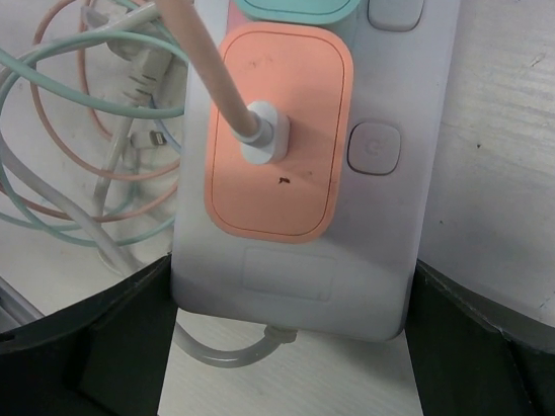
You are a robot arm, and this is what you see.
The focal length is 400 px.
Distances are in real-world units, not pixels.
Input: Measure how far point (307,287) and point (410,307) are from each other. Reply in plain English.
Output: I'd say 1.4 in.
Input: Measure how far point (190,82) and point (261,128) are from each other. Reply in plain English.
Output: I'd say 1.8 in.
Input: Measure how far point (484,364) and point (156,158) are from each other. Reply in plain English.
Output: I'd say 7.2 in.
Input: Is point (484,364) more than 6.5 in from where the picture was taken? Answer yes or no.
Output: No
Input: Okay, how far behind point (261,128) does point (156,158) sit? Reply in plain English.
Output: Around 5.0 in, I think.
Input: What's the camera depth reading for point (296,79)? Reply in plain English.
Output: Point (296,79) sits about 3.9 in away.
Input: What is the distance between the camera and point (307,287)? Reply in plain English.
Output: About 4.9 in.
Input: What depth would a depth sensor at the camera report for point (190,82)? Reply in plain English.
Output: Somewhere near 4.9 in.
